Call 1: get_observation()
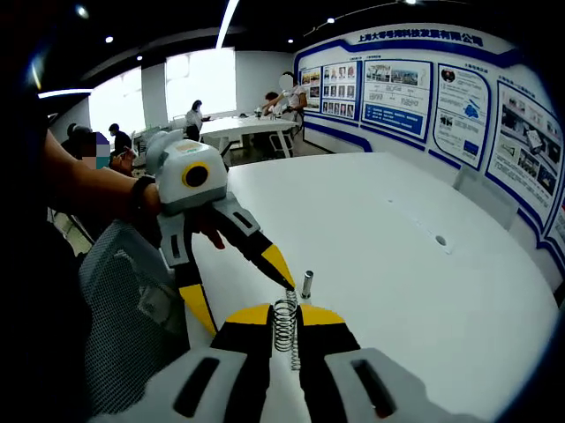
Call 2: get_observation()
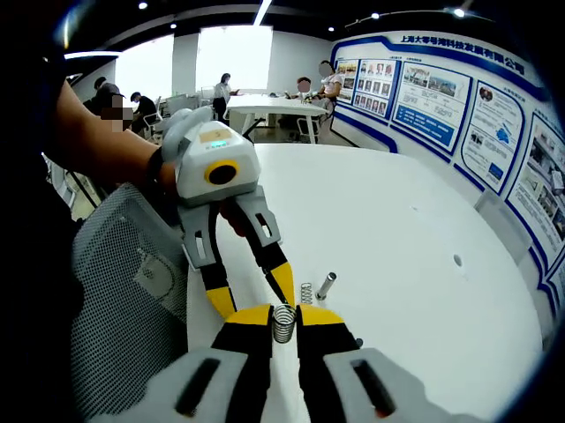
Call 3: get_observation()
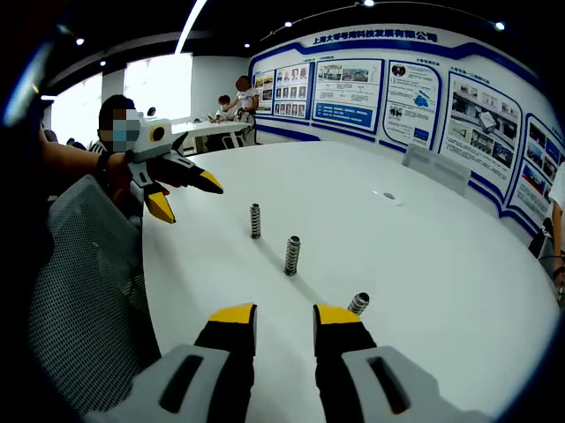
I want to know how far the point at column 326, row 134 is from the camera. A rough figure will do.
about 270 cm
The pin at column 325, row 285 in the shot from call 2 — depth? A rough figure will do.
about 23 cm
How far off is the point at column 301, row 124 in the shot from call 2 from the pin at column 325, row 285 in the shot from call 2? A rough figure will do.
about 240 cm
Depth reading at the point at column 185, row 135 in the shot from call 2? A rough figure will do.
about 13 cm
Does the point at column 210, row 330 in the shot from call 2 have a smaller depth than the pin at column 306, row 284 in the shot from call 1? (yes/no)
yes
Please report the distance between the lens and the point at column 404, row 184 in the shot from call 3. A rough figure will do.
about 61 cm
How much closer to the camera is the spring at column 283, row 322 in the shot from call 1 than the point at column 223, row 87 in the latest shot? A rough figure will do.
354 cm
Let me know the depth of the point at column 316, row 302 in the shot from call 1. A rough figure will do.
about 27 cm
